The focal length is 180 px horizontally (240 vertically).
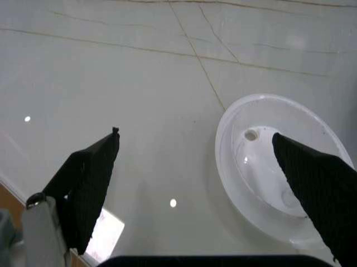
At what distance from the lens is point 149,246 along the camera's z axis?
0.378ft

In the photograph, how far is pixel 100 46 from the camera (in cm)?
22.9

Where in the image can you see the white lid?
(261, 161)

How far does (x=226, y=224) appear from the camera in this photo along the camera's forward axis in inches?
4.76

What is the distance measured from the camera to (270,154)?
146mm

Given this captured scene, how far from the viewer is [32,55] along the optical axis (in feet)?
0.73

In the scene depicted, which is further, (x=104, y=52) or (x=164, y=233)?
(x=104, y=52)

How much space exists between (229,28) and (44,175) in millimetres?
243

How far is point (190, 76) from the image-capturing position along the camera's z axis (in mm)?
196

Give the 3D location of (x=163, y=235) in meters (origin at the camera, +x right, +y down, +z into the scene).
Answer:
(-0.009, 0.051, 0.118)

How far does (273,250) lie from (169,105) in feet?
0.39

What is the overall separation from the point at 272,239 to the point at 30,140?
202 mm

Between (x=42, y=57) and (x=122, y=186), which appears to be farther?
(x=42, y=57)

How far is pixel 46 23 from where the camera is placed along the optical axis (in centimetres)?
26.3

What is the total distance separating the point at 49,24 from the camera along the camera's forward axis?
0.26 meters

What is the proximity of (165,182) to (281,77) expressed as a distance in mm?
151

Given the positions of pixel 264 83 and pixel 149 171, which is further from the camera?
pixel 264 83

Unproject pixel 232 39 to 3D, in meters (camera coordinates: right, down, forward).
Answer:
(0.070, -0.090, 0.230)
